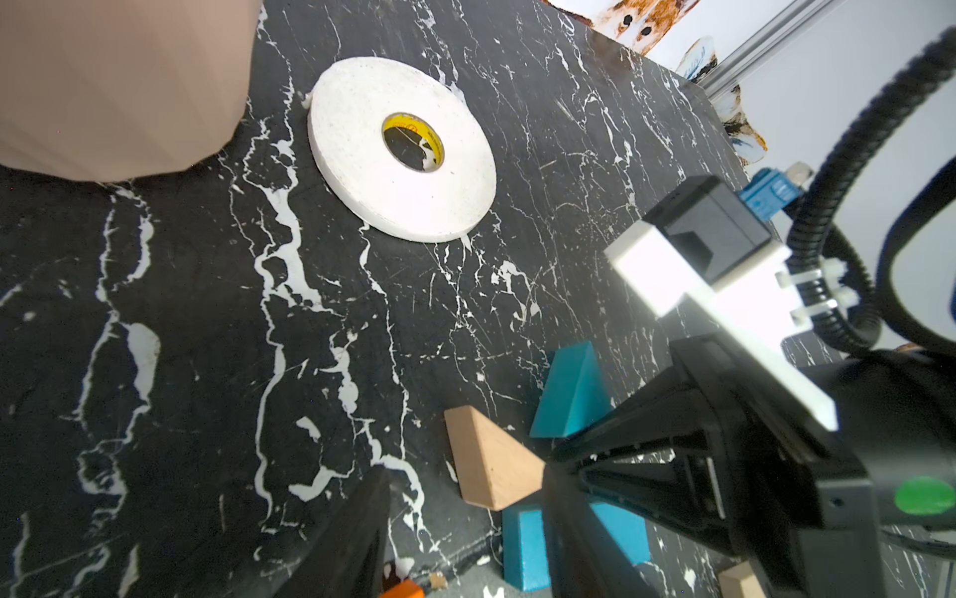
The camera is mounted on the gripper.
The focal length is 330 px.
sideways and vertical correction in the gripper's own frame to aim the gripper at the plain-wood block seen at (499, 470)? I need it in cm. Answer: Right 1.4 cm, down 4.1 cm.
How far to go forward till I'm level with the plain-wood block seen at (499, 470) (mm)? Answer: Around 34 mm.
